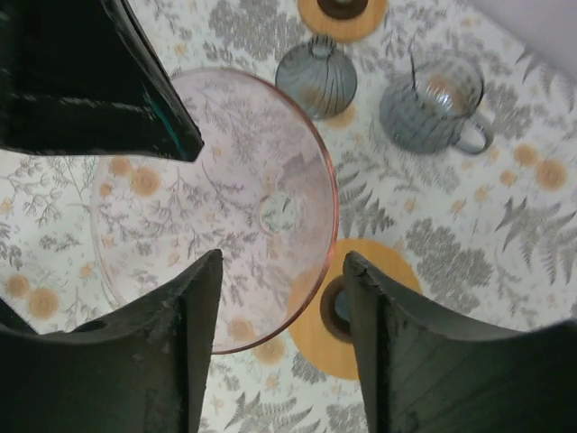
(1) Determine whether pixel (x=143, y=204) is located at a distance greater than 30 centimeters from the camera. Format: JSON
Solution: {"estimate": true}
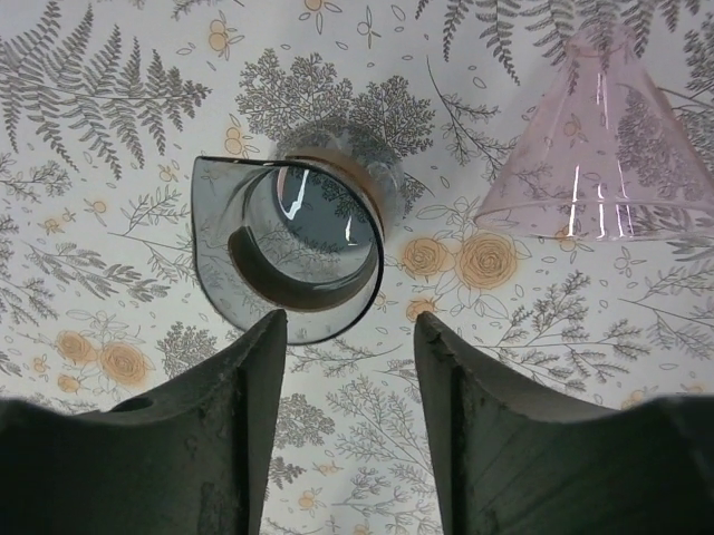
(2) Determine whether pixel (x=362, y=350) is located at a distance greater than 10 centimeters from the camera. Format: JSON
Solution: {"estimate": true}
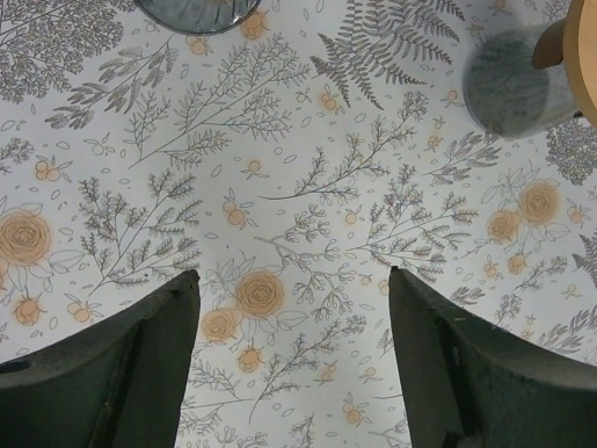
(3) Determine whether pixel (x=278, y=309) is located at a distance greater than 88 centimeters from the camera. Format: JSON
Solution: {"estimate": false}
